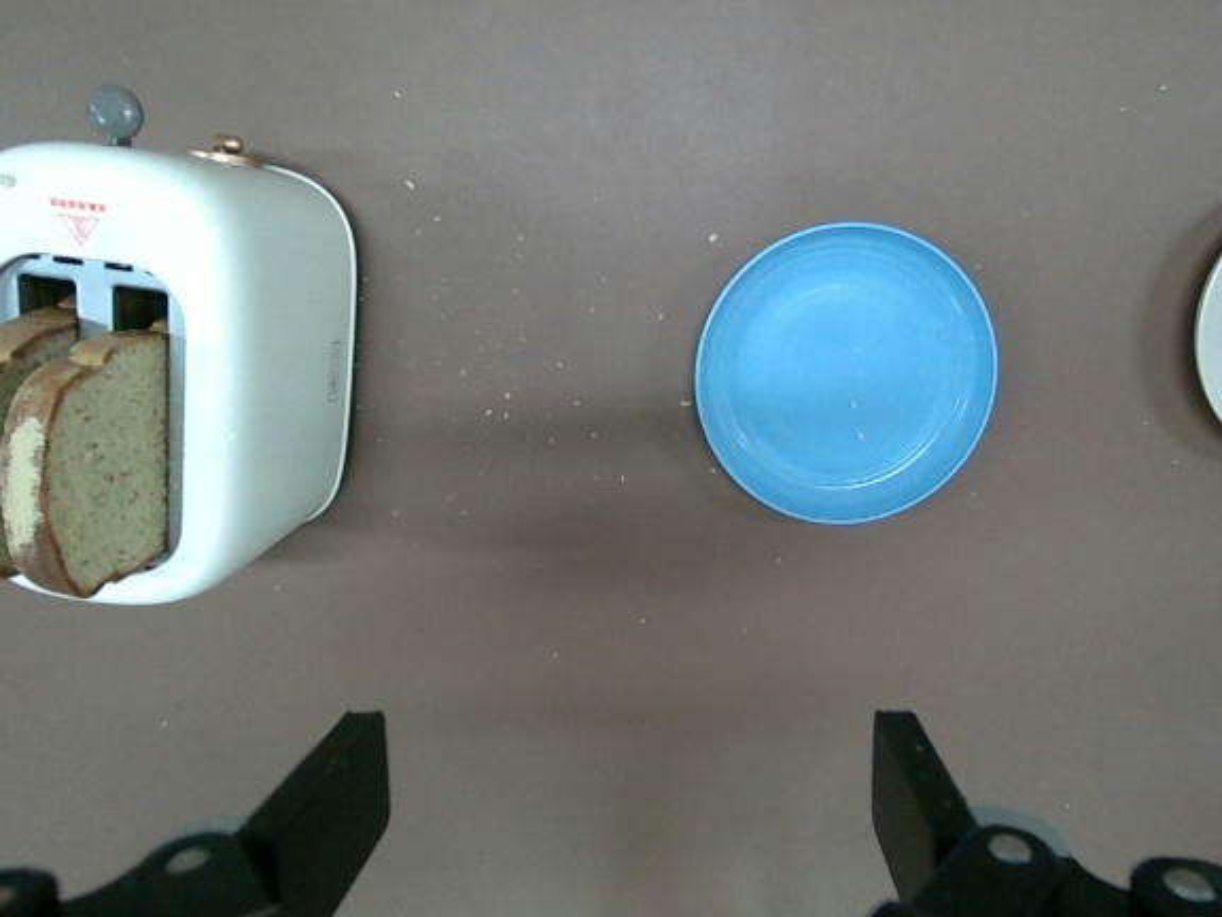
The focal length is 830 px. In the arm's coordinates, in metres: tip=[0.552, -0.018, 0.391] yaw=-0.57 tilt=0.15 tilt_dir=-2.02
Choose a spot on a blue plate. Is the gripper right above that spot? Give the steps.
Blue plate: at (845, 376)
Going straight down, the gripper lands at: (659, 368)
Offset right in the image ~ 0.126 m
Offset up in the image ~ -0.007 m
Image right, in the arm's axes = (cos(yaw), sin(yaw)) = (cos(-0.57), sin(-0.57)) = (0.842, -0.540)
Image up, in the arm's axes = (-sin(yaw), cos(yaw)) = (0.540, 0.842)
Move = offset right * image right + offset up * image up = 0.126 * (0.842, -0.540) + (-0.007) * (0.540, 0.842) = (0.102, -0.074) m
New position = tip + move = (0.552, -0.018) + (0.102, -0.074) = (0.654, -0.092) m
Distance to move = sqrt(0.102**2 + (-0.074)**2) = 0.126 m
Lined up (within 0.02 m)? 0.126 >= 0.02, so no
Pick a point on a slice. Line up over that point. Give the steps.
Slice: at (88, 440)
Going straight down, the gripper lands at: (659, 368)
Offset right in the image ~ -0.236 m
Offset up in the image ~ 0.015 m (as if seen from straight overhead; perspective puts the point's pixel below the landing spot)
Image right, in the arm's axes = (cos(yaw), sin(yaw)) = (cos(-0.57), sin(-0.57)) = (0.842, -0.540)
Image up, in the arm's axes = (-sin(yaw), cos(yaw)) = (0.540, 0.842)
Move = offset right * image right + offset up * image up = -0.236 * (0.842, -0.540) + 0.015 * (0.540, 0.842) = (-0.191, 0.140) m
New position = tip + move = (0.552, -0.018) + (-0.191, 0.140) = (0.361, 0.122) m
Distance to move = sqrt((-0.191)**2 + 0.140**2) = 0.237 m
Lined up before moving (within 0.02 m)? 0.237 >= 0.02, so no
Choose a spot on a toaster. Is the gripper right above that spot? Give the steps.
Toaster: at (219, 243)
Going straight down, the gripper lands at: (659, 368)
Offset right in the image ~ -0.200 m
Offset up in the image ~ 0.093 m
Image right, in the arm's axes = (cos(yaw), sin(yaw)) = (cos(-0.57), sin(-0.57)) = (0.842, -0.540)
Image up, in the arm's axes = (-sin(yaw), cos(yaw)) = (0.540, 0.842)
Move = offset right * image right + offset up * image up = -0.200 * (0.842, -0.540) + 0.093 * (0.540, 0.842) = (-0.118, 0.186) m
New position = tip + move = (0.552, -0.018) + (-0.118, 0.186) = (0.434, 0.168) m
Distance to move = sqrt((-0.118)**2 + 0.186**2) = 0.220 m
Lined up (within 0.02 m)? 0.220 >= 0.02, so no
